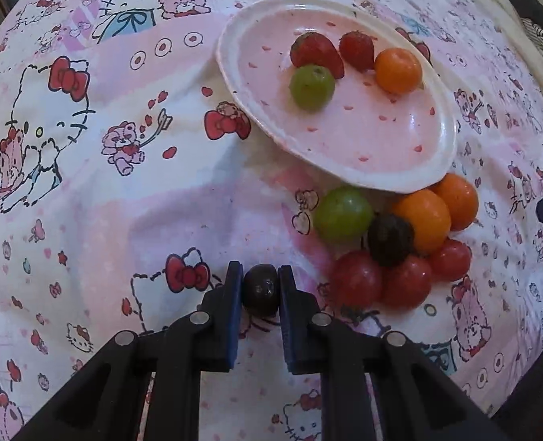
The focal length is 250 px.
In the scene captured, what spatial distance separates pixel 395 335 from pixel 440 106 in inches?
7.82

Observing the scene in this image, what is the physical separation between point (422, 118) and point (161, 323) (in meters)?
0.240

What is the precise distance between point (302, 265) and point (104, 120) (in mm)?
157

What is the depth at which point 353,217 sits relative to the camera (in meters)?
0.119

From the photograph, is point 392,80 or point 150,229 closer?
point 150,229

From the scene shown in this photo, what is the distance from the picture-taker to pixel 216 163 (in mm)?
122

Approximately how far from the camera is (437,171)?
0.456 feet

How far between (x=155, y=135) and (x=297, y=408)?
168mm

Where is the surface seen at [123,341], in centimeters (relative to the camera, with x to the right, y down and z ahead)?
(-4.7, 4.0, 6.2)

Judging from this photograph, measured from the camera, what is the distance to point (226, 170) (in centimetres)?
12.4

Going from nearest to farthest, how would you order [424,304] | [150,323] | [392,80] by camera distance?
1. [150,323]
2. [424,304]
3. [392,80]

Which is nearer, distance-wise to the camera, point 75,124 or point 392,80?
point 75,124

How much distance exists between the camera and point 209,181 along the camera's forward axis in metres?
0.119

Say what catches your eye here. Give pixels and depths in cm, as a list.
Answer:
- pink speckled oval plate [413,145]: 16.3 cm
- pink cartoon-print bedsheet [97,201]: 10.2 cm
- round red tomatoes [357,279]: 11.6 cm

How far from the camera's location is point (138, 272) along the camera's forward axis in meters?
0.102

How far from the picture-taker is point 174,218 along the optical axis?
0.111 m

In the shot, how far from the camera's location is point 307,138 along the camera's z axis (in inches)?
5.81

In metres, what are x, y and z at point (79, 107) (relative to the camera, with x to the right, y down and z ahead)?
(-0.136, -0.079, 0.122)
